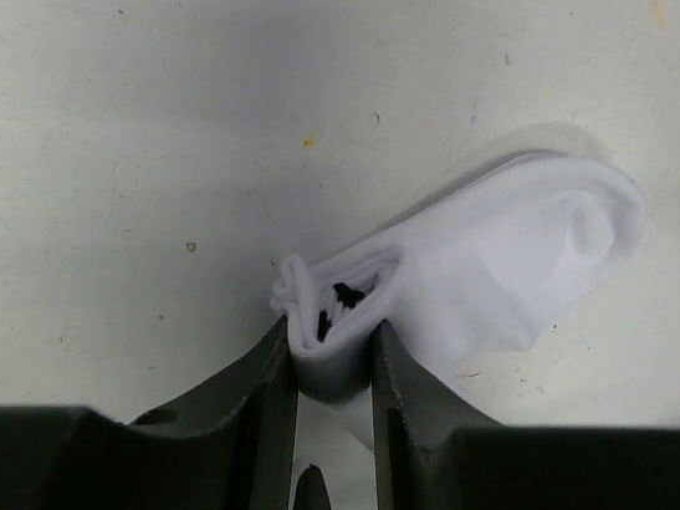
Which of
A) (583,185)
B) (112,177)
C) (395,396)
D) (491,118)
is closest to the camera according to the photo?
(395,396)

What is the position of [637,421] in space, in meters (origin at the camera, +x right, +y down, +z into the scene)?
(0.210, 0.117, 0.330)

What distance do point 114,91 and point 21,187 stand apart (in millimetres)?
30

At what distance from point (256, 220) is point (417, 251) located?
5.9 cm

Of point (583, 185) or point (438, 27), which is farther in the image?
point (583, 185)

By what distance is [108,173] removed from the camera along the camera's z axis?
119 millimetres

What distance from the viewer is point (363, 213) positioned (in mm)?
155

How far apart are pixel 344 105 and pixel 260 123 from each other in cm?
2.5

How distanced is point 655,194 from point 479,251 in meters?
0.105

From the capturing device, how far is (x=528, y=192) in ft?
0.596

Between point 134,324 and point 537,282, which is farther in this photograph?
point 537,282

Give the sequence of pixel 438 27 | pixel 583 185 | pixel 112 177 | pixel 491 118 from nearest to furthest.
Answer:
1. pixel 112 177
2. pixel 438 27
3. pixel 491 118
4. pixel 583 185

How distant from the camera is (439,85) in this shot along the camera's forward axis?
148 millimetres

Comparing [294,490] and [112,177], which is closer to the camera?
[112,177]

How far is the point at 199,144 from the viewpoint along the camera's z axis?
0.411 ft

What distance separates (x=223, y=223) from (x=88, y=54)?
50mm

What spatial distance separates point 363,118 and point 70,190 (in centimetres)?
7.9

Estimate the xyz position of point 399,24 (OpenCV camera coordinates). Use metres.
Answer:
(0.016, -0.063, 0.135)

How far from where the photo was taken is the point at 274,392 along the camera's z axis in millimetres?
95

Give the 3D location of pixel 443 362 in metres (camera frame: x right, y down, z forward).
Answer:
(0.042, 0.044, 0.196)

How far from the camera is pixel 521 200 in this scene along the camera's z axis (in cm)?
18.2

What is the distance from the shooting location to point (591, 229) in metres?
0.208

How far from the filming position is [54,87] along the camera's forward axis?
4.22 inches
